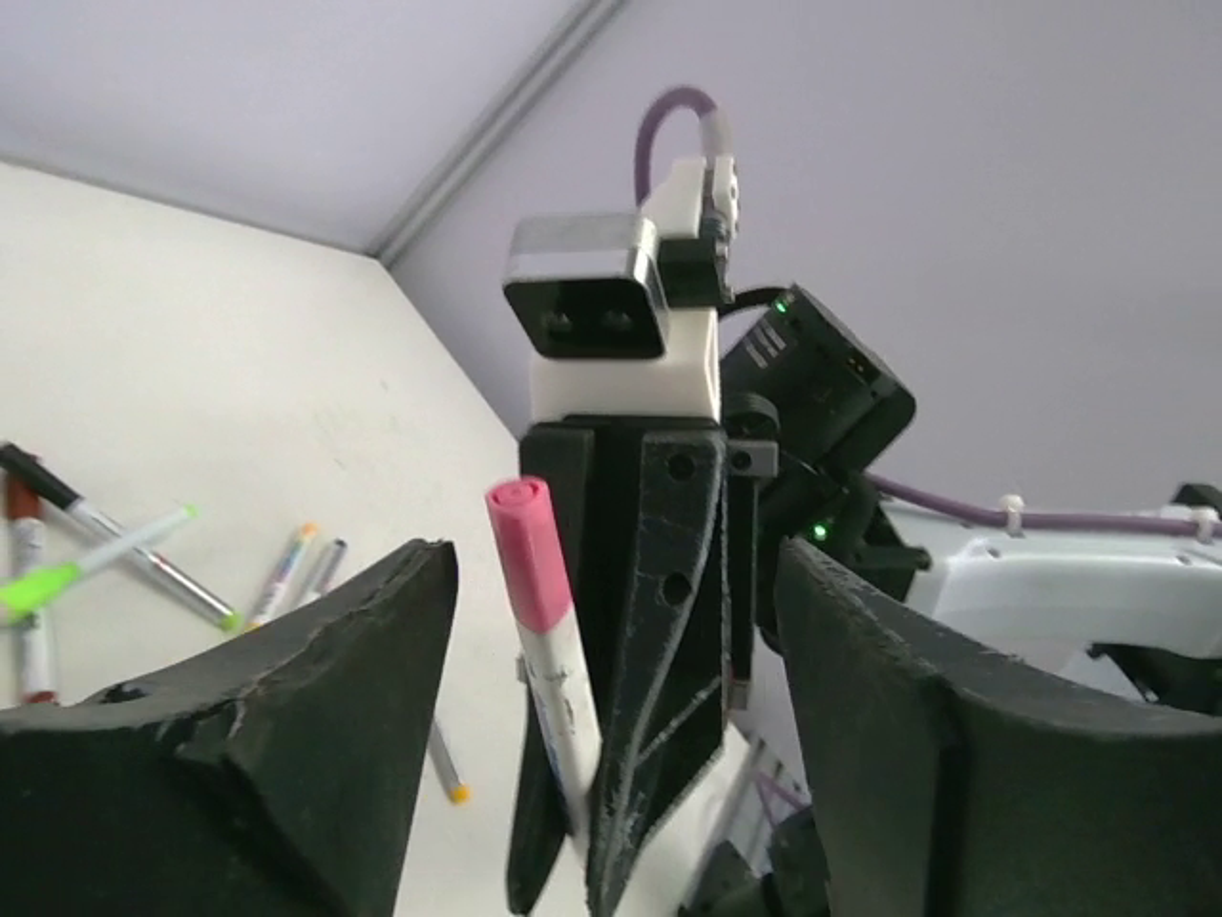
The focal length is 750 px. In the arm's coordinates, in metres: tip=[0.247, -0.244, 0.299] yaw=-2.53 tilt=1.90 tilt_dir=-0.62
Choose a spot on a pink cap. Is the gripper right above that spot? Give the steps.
Pink cap: pixel (520, 505)
Going straight down, the gripper lands at: (562, 601)
Gap right in the image ≈ -0.024 m
Gap up in the image ≈ -0.009 m (as if seen from straight overhead; perspective puts the point's pixel above the landing spot)
Image right, in the arm's axes = (cos(yaw), sin(yaw)) = (cos(-2.53), sin(-2.53)) = (-0.819, -0.574)
Image up, in the arm's axes = (-sin(yaw), cos(yaw)) = (0.574, -0.819)
Move = gap right * image right + gap up * image up = -0.024 * (-0.819, -0.574) + (-0.009) * (0.574, -0.819) = (0.014, 0.021) m
Goal = tip + move = (0.247, -0.244) + (0.014, 0.021) = (0.261, -0.223) m
Length of the move = sqrt(0.014^2 + 0.021^2) = 0.025 m
Lined up (within 0.02 m)? 0.025 >= 0.02, so no
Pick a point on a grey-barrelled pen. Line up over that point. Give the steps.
Grey-barrelled pen: pixel (451, 772)
Going straight down, the gripper lands at: (562, 601)
Gap right in the image ≈ 0.118 m (as if seen from straight overhead; perspective puts the point's pixel left of the landing spot)
Gap up in the image ≈ 0.209 m (as if seen from straight overhead; perspective puts the point's pixel below the landing spot)
Image right, in the arm's axes = (cos(yaw), sin(yaw)) = (cos(-2.53), sin(-2.53)) = (-0.819, -0.574)
Image up, in the arm's axes = (-sin(yaw), cos(yaw)) = (0.574, -0.819)
Move = gap right * image right + gap up * image up = 0.118 * (-0.819, -0.574) + 0.209 * (0.574, -0.819) = (0.023, -0.239) m
Goal = tip + move = (0.247, -0.244) + (0.023, -0.239) = (0.270, -0.483) m
Length of the move = sqrt(0.023^2 + (-0.239)^2) = 0.240 m
Lined up already (within 0.02 m)? 0.240 >= 0.02, so no
